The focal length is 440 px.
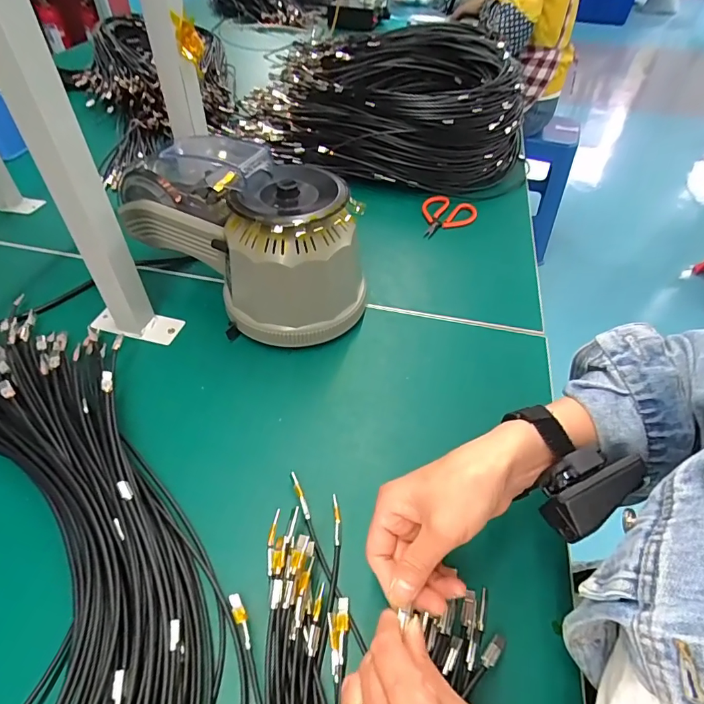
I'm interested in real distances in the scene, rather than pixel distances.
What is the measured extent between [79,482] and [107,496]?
0.095ft

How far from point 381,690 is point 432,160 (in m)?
0.693

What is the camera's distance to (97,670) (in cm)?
26.4

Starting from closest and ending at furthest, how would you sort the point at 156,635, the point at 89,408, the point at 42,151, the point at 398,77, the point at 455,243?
the point at 156,635 < the point at 42,151 < the point at 89,408 < the point at 455,243 < the point at 398,77

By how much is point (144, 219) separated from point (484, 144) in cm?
53.4

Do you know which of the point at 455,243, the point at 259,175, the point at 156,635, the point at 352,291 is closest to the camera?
the point at 156,635

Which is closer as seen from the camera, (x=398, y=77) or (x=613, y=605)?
(x=613, y=605)

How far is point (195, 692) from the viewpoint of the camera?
0.906ft

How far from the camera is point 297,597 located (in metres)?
0.294

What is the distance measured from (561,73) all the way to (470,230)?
1.213m

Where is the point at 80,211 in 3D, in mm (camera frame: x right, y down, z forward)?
(-236, -122, 382)

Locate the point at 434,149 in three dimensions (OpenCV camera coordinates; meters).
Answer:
(0.131, -0.322, 0.697)

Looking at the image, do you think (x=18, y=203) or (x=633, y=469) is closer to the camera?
(x=633, y=469)

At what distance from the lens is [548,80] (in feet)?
4.755

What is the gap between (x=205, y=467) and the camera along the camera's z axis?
1.272ft

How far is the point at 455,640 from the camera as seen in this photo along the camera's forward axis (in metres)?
0.295

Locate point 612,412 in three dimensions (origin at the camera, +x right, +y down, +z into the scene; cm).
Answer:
(18.7, 4.4, 31.5)

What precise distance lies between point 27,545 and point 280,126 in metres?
0.674

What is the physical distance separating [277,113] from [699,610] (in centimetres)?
79.3

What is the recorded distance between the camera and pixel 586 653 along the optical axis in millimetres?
274

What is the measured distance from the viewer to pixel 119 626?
27.9 cm

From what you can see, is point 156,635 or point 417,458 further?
point 417,458

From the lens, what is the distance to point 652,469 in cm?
32.8
